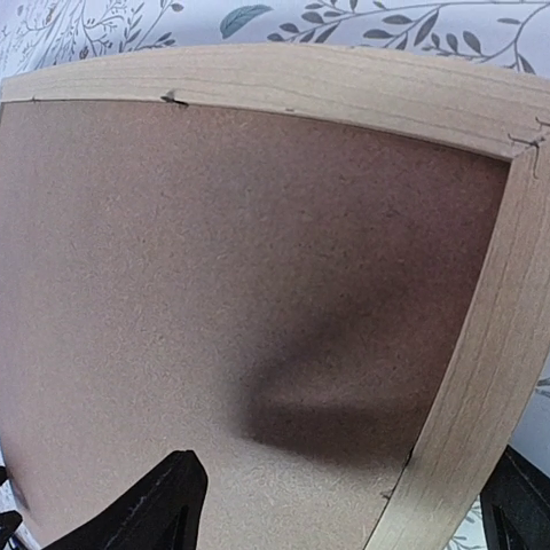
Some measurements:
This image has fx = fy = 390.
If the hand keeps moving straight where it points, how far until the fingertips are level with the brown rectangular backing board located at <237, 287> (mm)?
33
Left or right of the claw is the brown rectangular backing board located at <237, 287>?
left
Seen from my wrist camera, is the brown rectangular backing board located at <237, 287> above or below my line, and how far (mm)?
38 up
